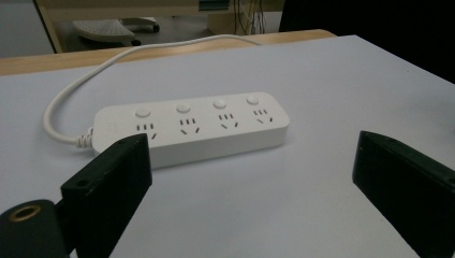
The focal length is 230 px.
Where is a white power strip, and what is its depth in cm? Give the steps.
Position in the image: (203, 128)
Edges: (92, 141), (288, 121)
Apparent span = √((288 − 92)² + (141 − 121)²) = 197 px
Physical span ≈ 19.8 cm
Depth = focal length × physical span ÷ apparent span = 230 × 19.8 ÷ 197 = 23.1 cm
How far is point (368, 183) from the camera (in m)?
0.087
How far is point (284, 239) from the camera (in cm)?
19.7
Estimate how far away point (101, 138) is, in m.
0.209
